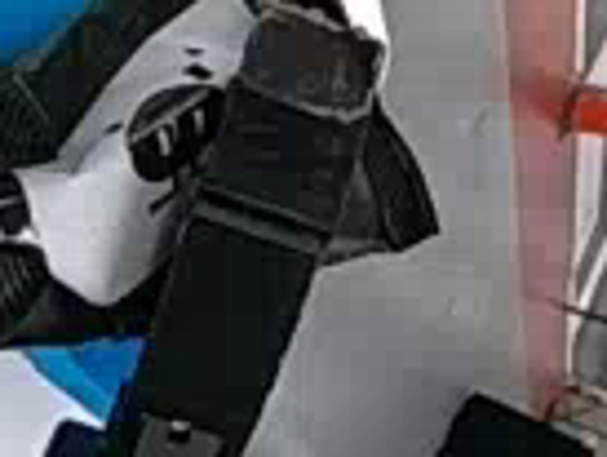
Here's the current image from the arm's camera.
Query: How far off is the surface at (449, 161) from whoever took this picture?
Result: 12.0 ft
Query: From where this photo was taken, how far away is the surface at (405, 379)?
Result: 13.0 ft
Query: So how far away from us is the surface at (573, 281) in this picture?
Result: 21.7 ft
Query: What depth would a depth sensor at the camera report for the surface at (112, 357)?
Result: 1.7 ft
Query: Which is farther out, the surface at (551, 352) or the surface at (463, 246)?
Result: the surface at (551, 352)
